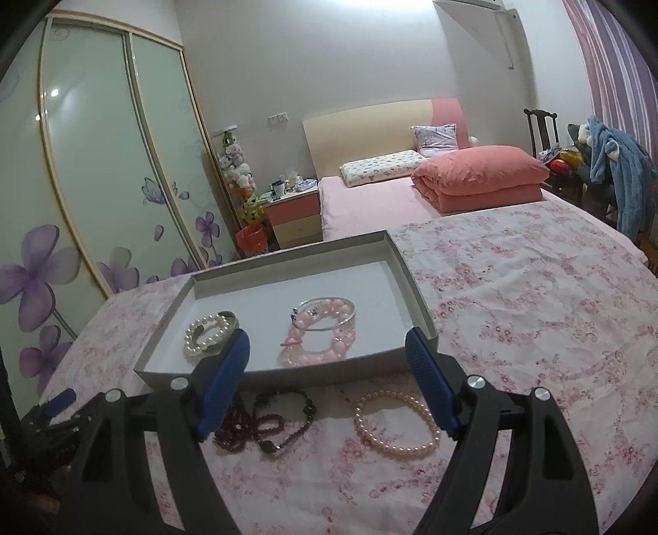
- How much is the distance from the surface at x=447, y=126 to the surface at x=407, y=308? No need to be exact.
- 7 feet.
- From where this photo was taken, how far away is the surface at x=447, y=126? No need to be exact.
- 6 feet.
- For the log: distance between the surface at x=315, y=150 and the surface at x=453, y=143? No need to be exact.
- 4 feet.
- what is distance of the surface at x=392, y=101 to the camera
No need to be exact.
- 6 feet.
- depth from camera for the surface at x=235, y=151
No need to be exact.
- 6 feet.
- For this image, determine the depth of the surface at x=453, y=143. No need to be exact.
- 6 feet.
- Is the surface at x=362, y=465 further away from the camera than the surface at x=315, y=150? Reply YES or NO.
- NO.
